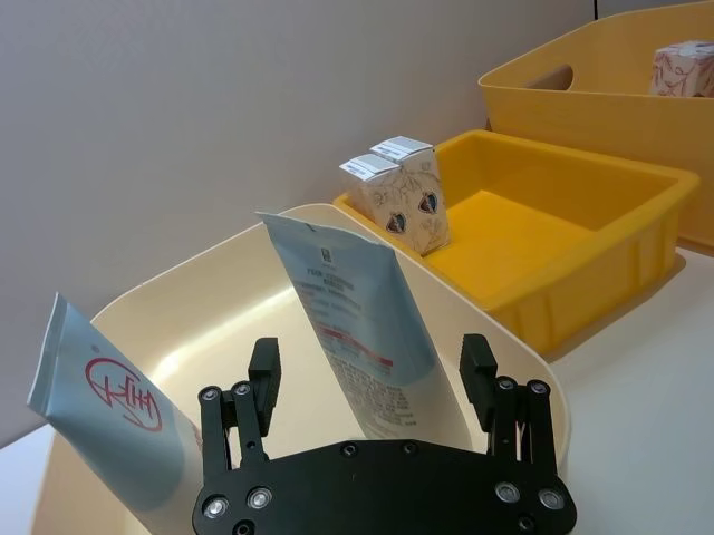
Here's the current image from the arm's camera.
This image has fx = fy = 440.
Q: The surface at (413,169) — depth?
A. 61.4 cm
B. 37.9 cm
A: B
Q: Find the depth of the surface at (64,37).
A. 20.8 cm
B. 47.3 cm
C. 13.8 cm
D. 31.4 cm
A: D
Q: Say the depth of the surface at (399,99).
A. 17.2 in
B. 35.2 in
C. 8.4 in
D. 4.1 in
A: A
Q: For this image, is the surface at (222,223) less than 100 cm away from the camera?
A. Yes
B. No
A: A
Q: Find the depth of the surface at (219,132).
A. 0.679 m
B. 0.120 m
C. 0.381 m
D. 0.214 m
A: C
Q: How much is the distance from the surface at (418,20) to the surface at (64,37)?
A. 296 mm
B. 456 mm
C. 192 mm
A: A
